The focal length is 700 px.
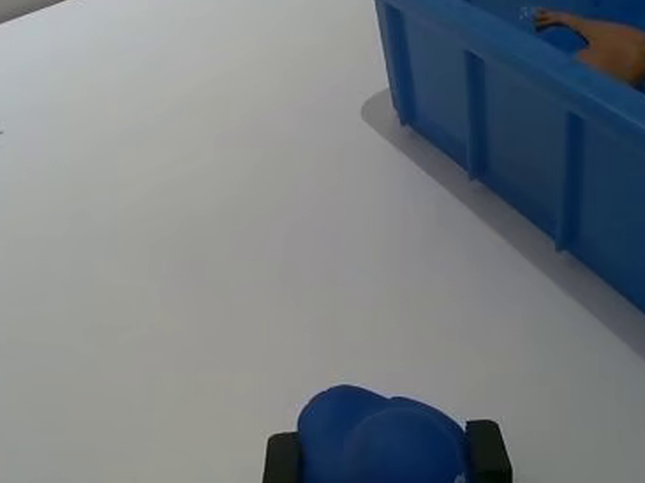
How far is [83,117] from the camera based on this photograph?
0.324 meters

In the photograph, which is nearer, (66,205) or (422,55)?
(422,55)

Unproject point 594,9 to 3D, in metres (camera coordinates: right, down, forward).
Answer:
(0.127, -0.108, 0.315)

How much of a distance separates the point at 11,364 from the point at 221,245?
77mm

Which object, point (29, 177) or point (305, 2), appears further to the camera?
point (305, 2)

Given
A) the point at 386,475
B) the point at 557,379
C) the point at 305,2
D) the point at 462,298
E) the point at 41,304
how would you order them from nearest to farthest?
the point at 386,475, the point at 557,379, the point at 462,298, the point at 41,304, the point at 305,2

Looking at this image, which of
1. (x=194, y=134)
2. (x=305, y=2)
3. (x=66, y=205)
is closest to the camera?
(x=66, y=205)

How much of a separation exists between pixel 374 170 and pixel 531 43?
9.8cm

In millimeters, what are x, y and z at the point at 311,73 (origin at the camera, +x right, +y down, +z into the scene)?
(-5, -79, 323)

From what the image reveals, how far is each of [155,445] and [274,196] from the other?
0.345ft

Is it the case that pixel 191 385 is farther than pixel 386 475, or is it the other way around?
pixel 191 385

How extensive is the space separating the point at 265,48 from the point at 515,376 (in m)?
0.220

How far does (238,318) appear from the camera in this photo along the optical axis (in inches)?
8.84

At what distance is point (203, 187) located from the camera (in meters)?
0.274

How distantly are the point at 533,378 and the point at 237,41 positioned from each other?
0.782 feet

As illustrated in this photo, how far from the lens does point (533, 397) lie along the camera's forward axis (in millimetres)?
188

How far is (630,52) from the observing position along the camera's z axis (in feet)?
0.773

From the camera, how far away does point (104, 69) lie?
1.159 feet

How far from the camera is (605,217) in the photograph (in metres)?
0.192

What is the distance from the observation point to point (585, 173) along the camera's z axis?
189 mm

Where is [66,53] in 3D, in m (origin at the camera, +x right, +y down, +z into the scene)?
(-0.137, -0.100, 0.372)

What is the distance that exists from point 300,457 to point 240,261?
92 mm

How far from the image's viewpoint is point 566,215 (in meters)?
0.205
